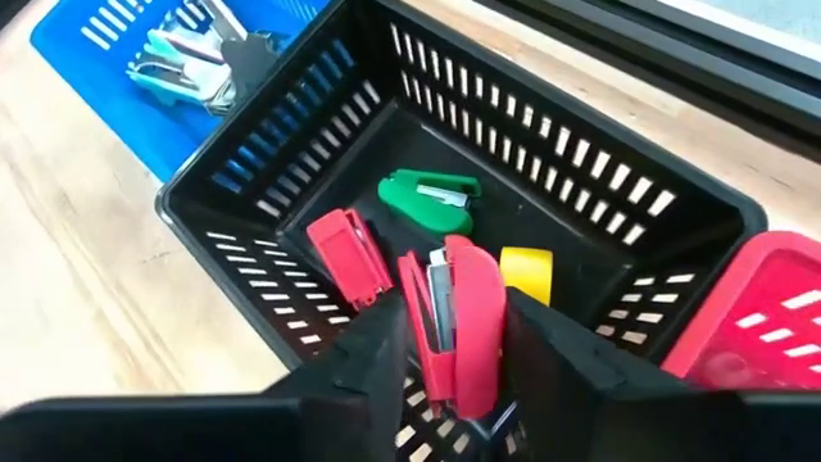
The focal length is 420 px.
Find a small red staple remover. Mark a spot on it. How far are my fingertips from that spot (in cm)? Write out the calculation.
Where the fingertips would meet: at (456, 301), depth ≈ 10.9 cm
Small red staple remover: at (340, 236), depth ≈ 15.9 cm
Ahead = object depth − fingertip depth = 15.9 − 10.9 = 5.0 cm
Right of the fingertips ≈ -3.9 cm
Down from the fingertips ≈ -1.6 cm
Straight-line distance = √(ahead² + right² + down²) = √(5.0² + (-3.9)² + (-1.6)²) = 6.5 cm
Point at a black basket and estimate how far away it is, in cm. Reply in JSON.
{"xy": [386, 96], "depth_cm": 19.3}
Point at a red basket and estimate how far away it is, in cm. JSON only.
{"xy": [748, 345], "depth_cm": 13.2}
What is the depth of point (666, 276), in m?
0.12
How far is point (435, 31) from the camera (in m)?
0.14
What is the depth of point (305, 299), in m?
0.15
